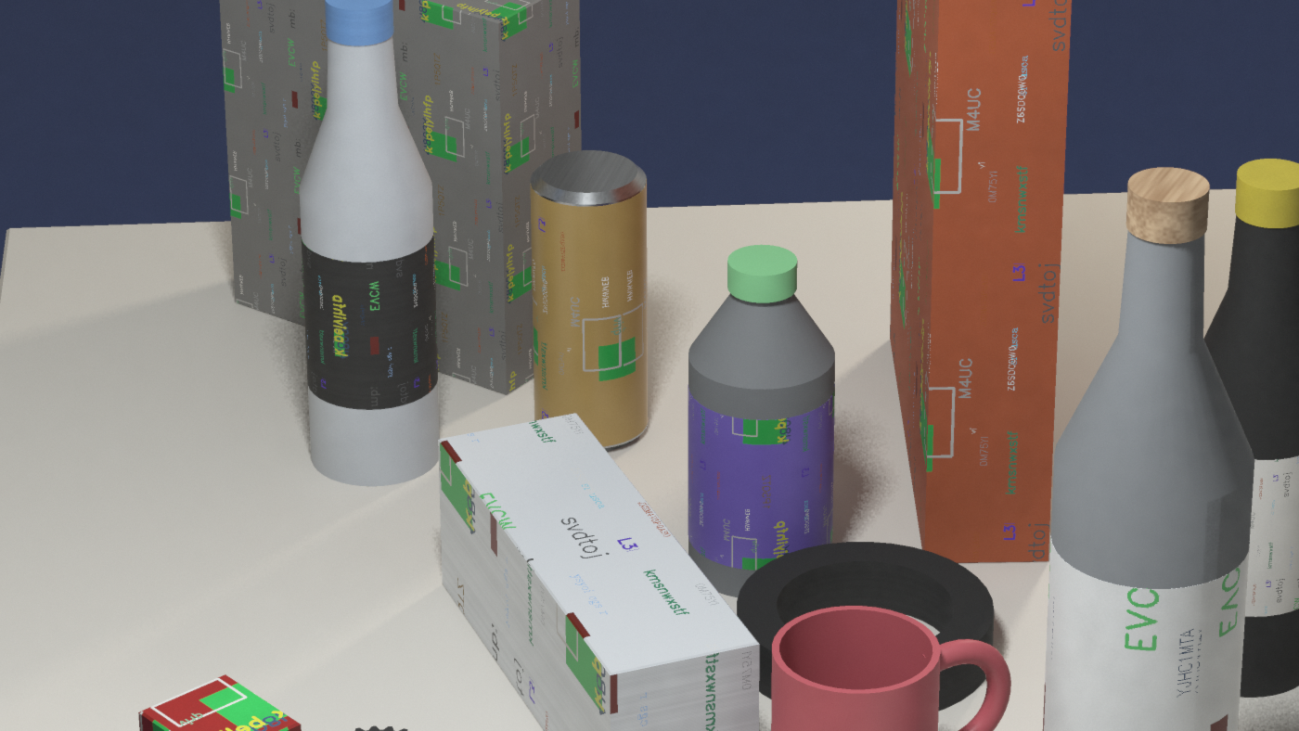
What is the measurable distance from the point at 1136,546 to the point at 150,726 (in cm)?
39.5

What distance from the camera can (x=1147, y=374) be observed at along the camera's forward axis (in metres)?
1.732

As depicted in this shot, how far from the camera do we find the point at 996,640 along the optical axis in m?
2.008

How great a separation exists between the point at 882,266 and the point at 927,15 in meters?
0.342

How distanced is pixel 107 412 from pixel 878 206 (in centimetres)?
43.3

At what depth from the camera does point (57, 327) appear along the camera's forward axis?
2271 mm

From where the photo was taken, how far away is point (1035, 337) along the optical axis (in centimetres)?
201.3

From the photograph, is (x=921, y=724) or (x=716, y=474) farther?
(x=716, y=474)

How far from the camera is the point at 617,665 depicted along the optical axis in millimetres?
1851

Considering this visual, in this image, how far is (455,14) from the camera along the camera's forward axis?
213.0cm

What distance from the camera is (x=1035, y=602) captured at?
2.036 m

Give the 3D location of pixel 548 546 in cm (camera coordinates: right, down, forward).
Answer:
(-4.2, 7.6, 193.4)

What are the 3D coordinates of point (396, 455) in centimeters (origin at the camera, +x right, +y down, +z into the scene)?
(-11.6, 4.1, 212.5)

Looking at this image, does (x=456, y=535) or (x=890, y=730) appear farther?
(x=456, y=535)

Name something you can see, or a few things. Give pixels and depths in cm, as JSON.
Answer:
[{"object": "bottle", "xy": [368, 266], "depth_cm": 207.7}, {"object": "can", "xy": [590, 293], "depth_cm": 211.4}]

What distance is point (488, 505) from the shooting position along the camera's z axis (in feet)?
6.448

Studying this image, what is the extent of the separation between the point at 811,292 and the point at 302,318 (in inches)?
9.94

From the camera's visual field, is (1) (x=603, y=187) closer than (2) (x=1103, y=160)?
Yes
